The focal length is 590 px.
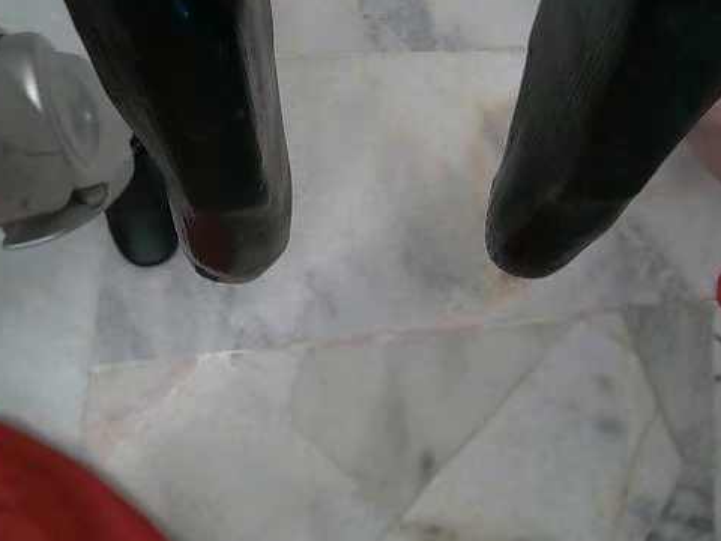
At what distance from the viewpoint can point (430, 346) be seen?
0.660 meters

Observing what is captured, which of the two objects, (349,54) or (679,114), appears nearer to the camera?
(679,114)

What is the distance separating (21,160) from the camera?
0.722 feet

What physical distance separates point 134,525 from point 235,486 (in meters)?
0.101

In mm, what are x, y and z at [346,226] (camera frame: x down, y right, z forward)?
(-48, -16, 643)

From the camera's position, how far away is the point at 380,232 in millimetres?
651

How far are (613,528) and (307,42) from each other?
25.76 inches

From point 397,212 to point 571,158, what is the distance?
587mm

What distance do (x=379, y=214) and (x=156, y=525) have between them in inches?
15.50

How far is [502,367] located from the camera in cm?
67.8

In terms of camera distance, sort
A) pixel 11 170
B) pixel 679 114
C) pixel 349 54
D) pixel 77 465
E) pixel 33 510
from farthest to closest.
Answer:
pixel 349 54, pixel 77 465, pixel 33 510, pixel 11 170, pixel 679 114

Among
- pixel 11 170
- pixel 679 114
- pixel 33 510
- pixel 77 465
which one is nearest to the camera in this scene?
pixel 679 114

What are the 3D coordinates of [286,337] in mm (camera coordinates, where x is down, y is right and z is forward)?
(70, -79, 628)

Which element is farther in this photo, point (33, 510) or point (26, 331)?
point (26, 331)

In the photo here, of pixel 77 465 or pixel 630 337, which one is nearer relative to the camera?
pixel 77 465

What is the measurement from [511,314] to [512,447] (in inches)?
5.85

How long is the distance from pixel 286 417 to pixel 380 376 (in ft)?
0.359

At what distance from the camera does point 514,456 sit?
2.225 ft

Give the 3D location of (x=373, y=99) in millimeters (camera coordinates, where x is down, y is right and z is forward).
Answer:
(-188, 13, 652)

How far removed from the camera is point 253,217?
0.251 ft

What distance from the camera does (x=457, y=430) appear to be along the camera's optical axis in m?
0.665

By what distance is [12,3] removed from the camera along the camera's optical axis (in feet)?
1.892

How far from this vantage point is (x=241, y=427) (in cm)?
61.6
